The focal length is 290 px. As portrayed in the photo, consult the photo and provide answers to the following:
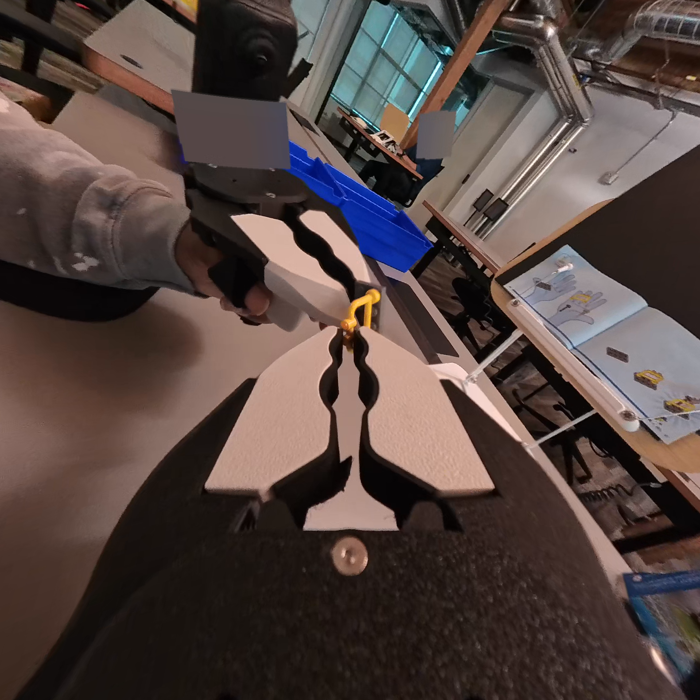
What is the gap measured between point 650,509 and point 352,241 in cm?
380.2

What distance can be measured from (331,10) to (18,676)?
7095 millimetres

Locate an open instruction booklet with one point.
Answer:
[606,341]

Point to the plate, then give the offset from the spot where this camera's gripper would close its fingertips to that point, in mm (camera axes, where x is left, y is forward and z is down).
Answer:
[375, 314], offset (-13, 1, -9)

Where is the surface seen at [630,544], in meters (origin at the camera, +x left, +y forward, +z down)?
(-1.370, 1.436, 0.953)

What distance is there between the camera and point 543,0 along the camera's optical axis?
3061 millimetres

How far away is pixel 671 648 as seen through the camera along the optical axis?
335 mm

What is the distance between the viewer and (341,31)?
486.7cm

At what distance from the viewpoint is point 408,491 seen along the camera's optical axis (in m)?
0.067

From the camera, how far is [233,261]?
16.0 centimetres

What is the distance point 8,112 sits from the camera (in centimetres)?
19.2

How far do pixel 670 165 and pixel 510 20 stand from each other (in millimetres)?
4822

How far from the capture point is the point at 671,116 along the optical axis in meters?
3.375

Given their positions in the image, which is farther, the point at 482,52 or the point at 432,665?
the point at 482,52

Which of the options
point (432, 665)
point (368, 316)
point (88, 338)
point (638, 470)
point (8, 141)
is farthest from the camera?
point (638, 470)

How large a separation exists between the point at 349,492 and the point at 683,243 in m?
0.508

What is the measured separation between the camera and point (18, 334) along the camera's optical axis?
21.3 centimetres

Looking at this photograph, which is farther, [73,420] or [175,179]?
[175,179]

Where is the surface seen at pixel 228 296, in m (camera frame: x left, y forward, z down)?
(0.071, 0.173, -0.031)
